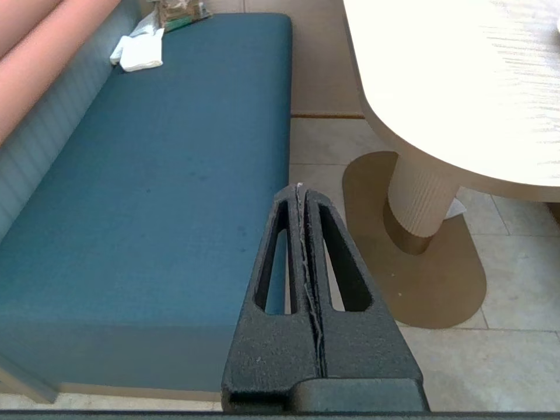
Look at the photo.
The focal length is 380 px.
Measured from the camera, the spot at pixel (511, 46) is 51.9 cm away.
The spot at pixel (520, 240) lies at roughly 123.2 cm from the camera.
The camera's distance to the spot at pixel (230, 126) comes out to 83.8 cm.
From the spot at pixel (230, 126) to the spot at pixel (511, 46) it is 52.8 cm.
